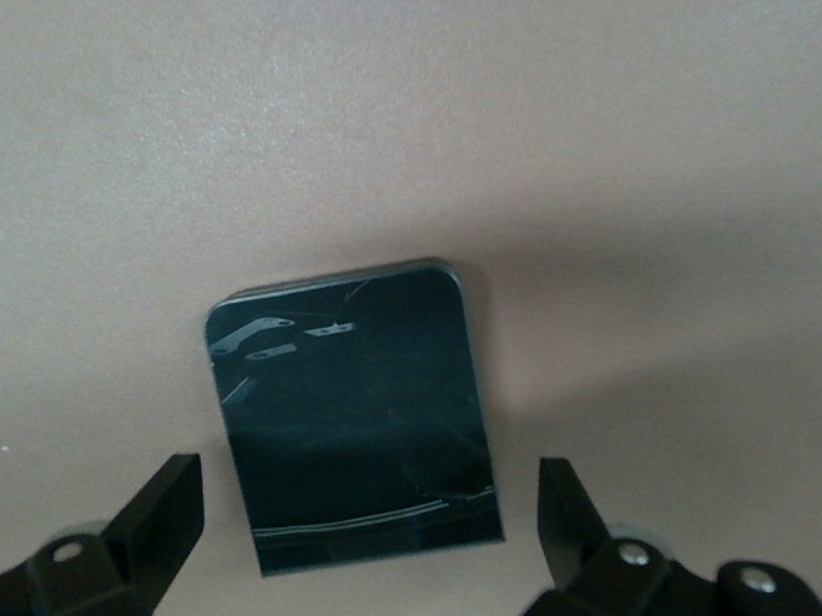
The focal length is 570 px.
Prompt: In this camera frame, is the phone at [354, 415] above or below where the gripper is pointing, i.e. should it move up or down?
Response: up

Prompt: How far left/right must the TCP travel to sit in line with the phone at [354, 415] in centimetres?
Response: left 0.6 centimetres

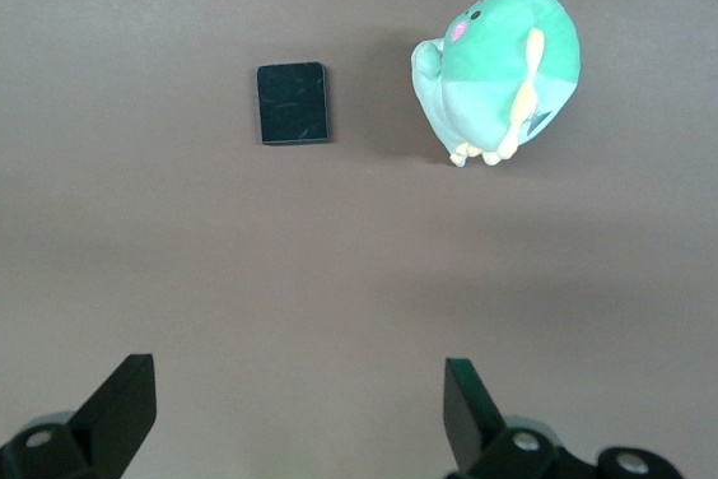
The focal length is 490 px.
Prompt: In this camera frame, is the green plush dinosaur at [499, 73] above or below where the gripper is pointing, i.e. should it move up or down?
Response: up

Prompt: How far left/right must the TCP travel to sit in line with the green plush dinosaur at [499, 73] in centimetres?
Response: right 13.0 centimetres

